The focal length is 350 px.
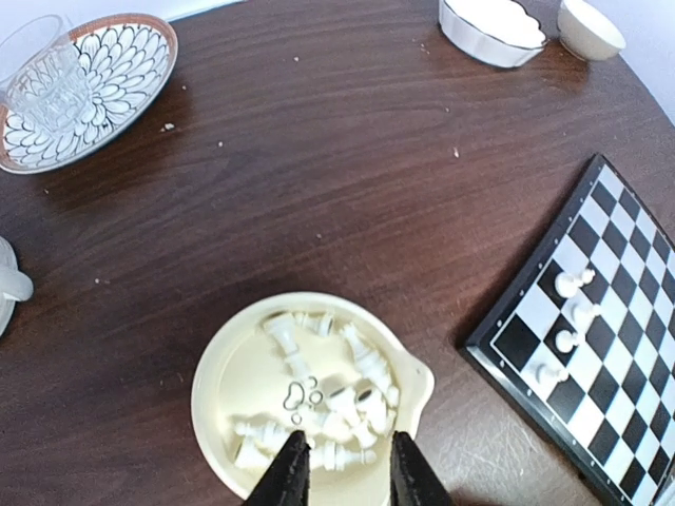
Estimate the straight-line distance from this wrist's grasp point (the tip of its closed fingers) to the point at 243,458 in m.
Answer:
0.121

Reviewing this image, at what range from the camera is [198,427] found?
0.171 meters

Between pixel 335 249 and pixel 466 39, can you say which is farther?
pixel 466 39

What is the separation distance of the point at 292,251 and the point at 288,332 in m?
0.063

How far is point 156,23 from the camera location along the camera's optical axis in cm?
26.3

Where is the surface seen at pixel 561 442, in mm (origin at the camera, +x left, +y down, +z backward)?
(-160, 133, -209)

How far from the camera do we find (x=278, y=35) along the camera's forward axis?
318 millimetres

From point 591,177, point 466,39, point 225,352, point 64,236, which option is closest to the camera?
point 225,352

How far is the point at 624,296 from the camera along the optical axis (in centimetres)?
25.5

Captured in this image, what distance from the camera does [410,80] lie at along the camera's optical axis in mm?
316

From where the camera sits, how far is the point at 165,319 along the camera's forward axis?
0.217 m

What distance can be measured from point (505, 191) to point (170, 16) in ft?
1.394

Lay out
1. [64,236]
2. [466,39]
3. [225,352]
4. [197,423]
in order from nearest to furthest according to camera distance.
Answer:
1. [197,423]
2. [225,352]
3. [64,236]
4. [466,39]

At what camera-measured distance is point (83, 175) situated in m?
0.241

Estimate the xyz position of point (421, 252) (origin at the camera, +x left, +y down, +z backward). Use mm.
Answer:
(-55, -8, -258)

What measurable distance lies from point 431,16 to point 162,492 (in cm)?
55.1

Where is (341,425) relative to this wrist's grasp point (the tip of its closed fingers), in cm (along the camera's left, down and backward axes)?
(0.5, 4.4, -10.4)

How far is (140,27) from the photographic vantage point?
26.7cm

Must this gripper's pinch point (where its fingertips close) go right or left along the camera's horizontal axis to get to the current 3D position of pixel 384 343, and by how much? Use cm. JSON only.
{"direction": "right", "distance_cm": 2.0}

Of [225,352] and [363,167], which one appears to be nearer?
[225,352]

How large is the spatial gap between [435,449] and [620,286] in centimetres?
22.1

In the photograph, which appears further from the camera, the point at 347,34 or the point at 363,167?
the point at 347,34

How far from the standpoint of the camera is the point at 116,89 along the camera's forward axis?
0.261m

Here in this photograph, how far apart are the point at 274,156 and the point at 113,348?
18.8 cm

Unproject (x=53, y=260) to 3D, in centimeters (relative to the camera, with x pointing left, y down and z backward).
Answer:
(23.4, -0.2, -21.6)

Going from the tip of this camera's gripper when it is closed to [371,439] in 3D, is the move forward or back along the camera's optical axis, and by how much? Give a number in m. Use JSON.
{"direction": "forward", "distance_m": 0.102}

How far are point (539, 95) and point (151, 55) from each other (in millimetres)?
424
